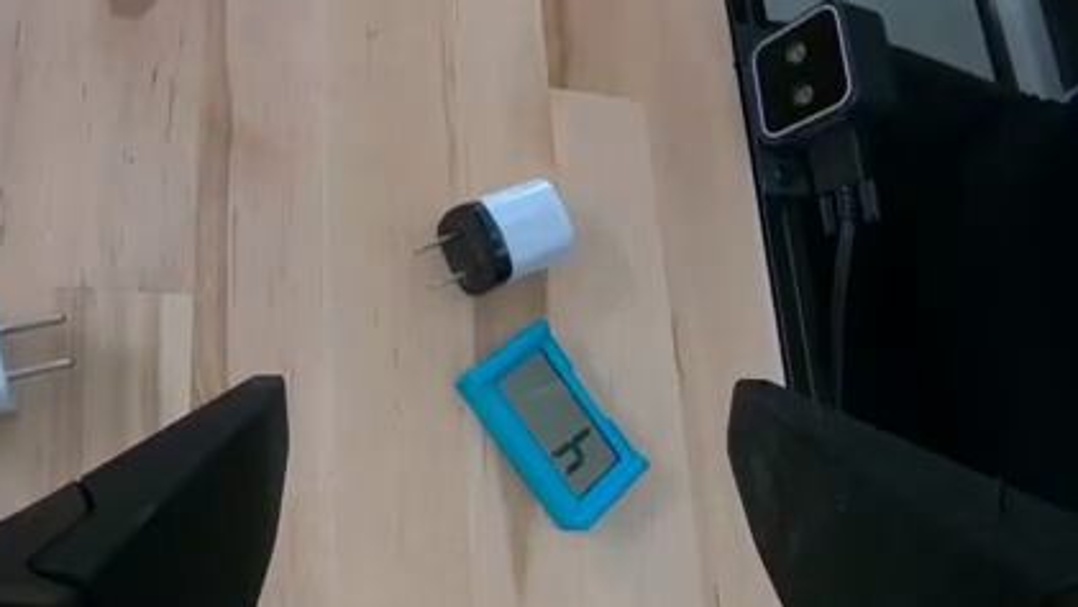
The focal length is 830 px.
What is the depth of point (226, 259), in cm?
26.6
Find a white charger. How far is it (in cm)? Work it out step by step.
Location: (508, 229)
Edge pixels: (447, 259), (568, 210)
Size in pixels = sqrt((568 - 447)^2 + (259 - 210)^2) = 131 px
True size: about 4.4 cm
Depth = focal length * true size / size in pixels = 830 * 4.4 / 131 = 27.9 cm
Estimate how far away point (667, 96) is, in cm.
34.7
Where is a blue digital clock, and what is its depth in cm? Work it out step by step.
Location: (574, 459)
Edge pixels: (499, 351), (610, 504)
Size in pixels = sqrt((610 - 499)^2 + (504 - 351)^2) = 189 px
True size: about 6.2 cm
Depth = focal length * true size / size in pixels = 830 * 6.2 / 189 = 27.2 cm
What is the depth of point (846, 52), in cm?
31.3
